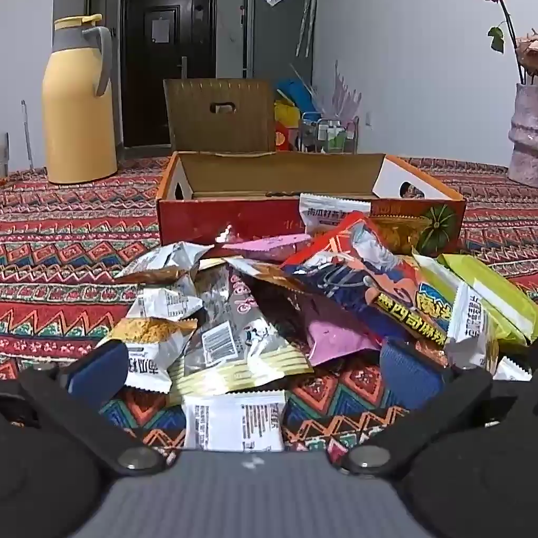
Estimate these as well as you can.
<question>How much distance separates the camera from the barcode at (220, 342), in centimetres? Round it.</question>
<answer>26 cm</answer>
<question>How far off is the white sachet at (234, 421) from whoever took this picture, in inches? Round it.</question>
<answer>8 in</answer>
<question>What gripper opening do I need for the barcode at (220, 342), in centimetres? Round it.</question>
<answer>2 cm</answer>
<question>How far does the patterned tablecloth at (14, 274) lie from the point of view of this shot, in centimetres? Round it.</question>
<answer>36 cm</answer>
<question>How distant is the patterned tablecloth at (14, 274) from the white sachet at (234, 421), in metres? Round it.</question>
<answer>0.30 m</answer>
